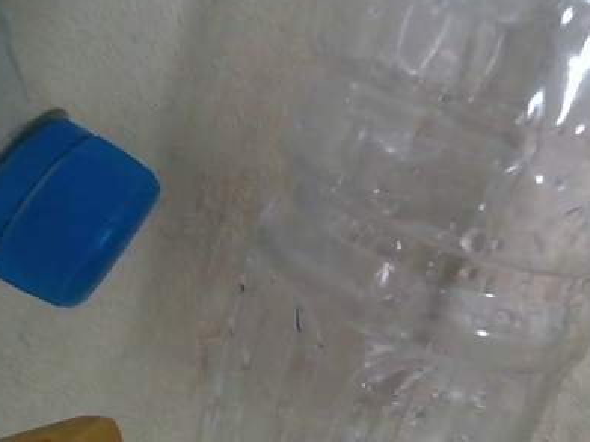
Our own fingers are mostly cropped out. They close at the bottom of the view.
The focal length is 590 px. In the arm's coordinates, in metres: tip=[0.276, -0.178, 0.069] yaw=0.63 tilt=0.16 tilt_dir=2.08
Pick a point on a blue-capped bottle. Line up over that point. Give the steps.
Blue-capped bottle: pixel (47, 210)
Spot straight below the gripper: (384, 296)
Gap right in the image ~ -0.055 m
Gap up in the image ~ 0.034 m
Image right, in the arm's axes = (cos(yaw), sin(yaw)) = (cos(0.63), sin(0.63)) = (0.808, 0.589)
Image up, in the arm's axes = (-sin(yaw), cos(yaw)) = (-0.589, 0.808)
Move = gap right * image right + gap up * image up = -0.055 * (0.808, 0.589) + 0.034 * (-0.589, 0.808) = (-0.064, -0.005) m
New position = tip + move = (0.276, -0.178) + (-0.064, -0.005) = (0.212, -0.183) m
Distance to move = sqrt((-0.064)**2 + (-0.005)**2) = 0.064 m
Already lined up (within 0.02 m)? 0.064 >= 0.02, so no
